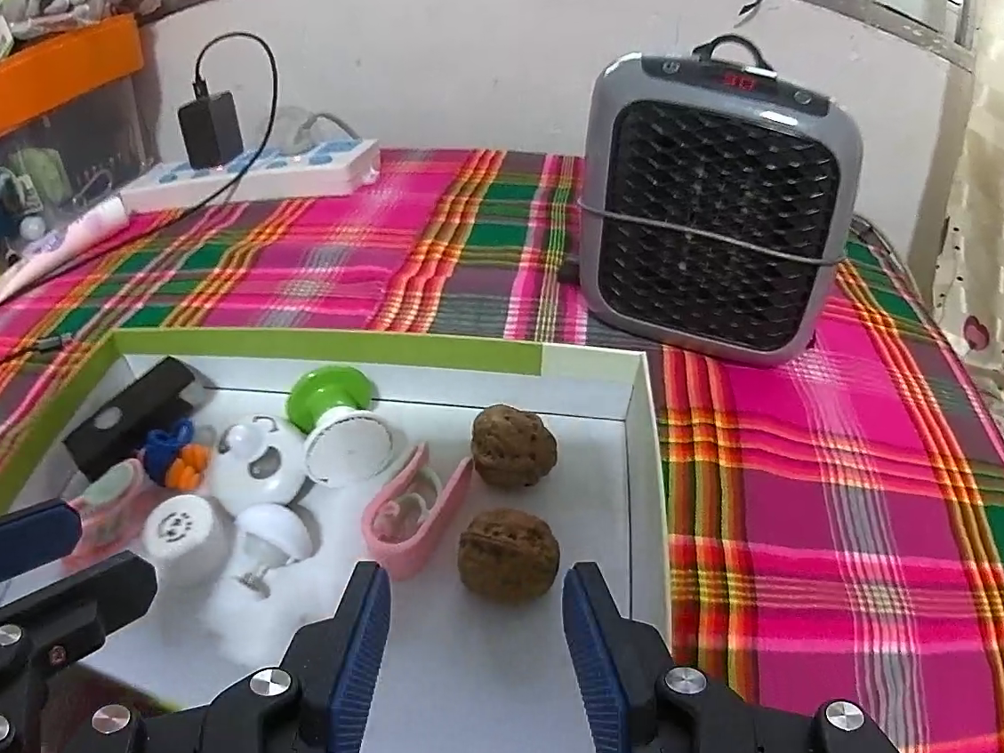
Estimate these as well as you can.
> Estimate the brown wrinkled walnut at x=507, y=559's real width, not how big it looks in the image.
I'd put it at 2.9cm.
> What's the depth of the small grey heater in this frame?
It's 17.6cm away.
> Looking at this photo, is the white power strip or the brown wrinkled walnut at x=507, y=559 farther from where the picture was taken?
The white power strip is farther.
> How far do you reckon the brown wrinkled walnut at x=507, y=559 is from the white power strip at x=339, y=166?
Looks like 34.7cm.
